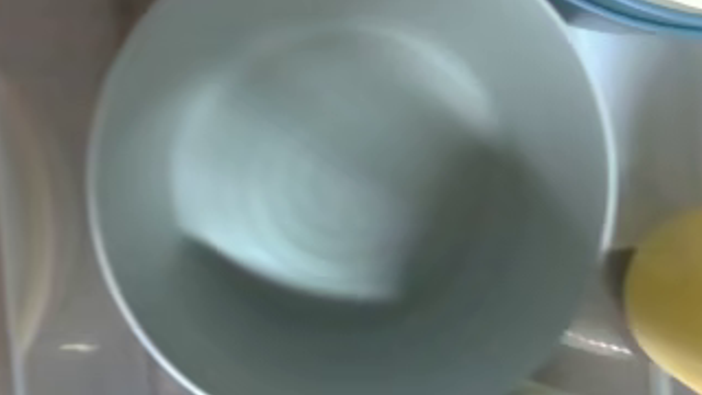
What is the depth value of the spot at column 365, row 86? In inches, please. Around 8.4 inches
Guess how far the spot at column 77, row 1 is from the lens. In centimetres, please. Around 21.9 centimetres
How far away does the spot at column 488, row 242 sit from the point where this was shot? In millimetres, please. Around 213 millimetres
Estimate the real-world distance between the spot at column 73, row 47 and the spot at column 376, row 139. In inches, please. Around 3.8 inches
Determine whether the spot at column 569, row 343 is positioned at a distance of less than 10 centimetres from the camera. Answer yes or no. No
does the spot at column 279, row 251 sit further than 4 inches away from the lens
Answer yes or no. Yes
